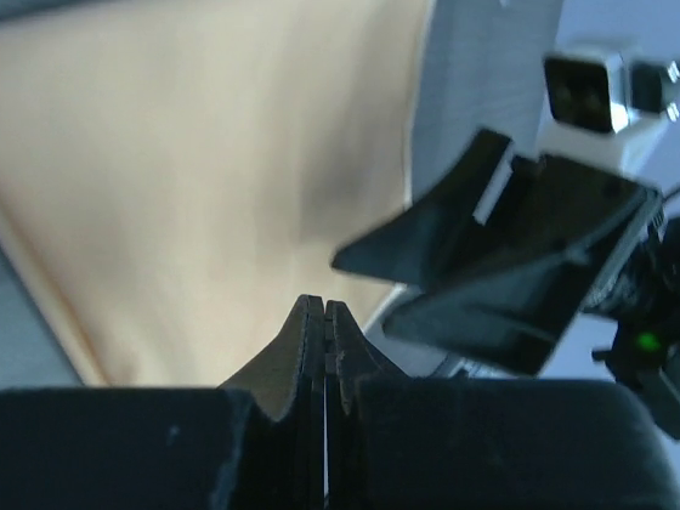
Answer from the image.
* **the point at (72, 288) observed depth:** 16.0 centimeters.
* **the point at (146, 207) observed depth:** 17.5 centimeters.
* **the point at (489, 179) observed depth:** 25.5 centimeters.
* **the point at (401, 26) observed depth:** 28.2 centimeters.
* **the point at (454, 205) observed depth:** 25.7 centimeters.
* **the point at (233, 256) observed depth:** 22.0 centimeters.
